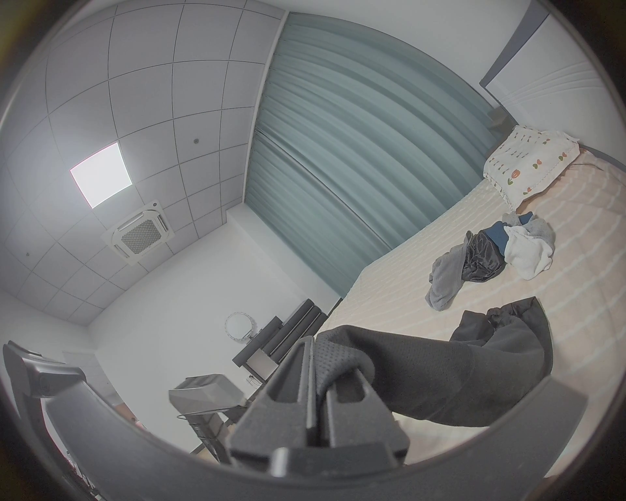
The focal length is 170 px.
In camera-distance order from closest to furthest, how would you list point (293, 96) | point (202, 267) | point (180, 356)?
point (293, 96) → point (180, 356) → point (202, 267)

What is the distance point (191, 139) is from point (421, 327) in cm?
266.8

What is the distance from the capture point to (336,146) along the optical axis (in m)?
1.63

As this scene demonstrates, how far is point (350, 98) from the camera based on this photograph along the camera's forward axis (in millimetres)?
1239

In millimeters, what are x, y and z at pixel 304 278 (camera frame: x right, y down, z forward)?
(-158, 519, 3122)

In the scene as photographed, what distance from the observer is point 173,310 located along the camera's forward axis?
2364 mm

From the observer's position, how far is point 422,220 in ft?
4.92

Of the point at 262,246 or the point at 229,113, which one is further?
the point at 262,246

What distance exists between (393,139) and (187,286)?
373.9cm

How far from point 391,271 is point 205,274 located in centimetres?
313.5

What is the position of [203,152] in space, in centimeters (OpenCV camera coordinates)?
(-145.8, -131.0, 180.9)

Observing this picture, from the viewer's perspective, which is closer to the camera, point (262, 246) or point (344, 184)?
point (344, 184)

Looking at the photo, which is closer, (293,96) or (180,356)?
(293,96)

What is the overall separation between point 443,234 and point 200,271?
11.833 feet

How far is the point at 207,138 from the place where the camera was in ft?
5.57

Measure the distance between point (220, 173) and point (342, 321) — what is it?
2.71 m

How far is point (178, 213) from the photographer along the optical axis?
2.21 metres

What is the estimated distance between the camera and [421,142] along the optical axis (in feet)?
3.69

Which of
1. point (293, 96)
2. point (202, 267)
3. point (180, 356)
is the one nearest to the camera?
point (293, 96)

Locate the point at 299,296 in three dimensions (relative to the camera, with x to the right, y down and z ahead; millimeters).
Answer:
(-243, 875, 3162)

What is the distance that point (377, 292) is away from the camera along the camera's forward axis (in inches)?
43.99

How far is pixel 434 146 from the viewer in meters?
1.08

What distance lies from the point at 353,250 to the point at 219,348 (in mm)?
2719
